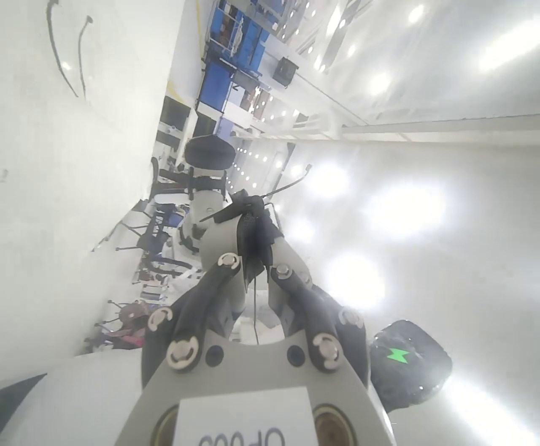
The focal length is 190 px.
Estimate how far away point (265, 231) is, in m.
0.118
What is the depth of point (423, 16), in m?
3.814
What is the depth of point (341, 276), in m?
4.762
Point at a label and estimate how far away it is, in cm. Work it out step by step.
Position in the image: (278, 417)
Endpoints: (178, 416), (312, 416)
Size in the image = 312 − 178 = 134 px
Physical size ≈ 3.3 cm
Depth = focal length × physical size ÷ size in the image = 190 × 3.3 ÷ 134 = 4.7 cm
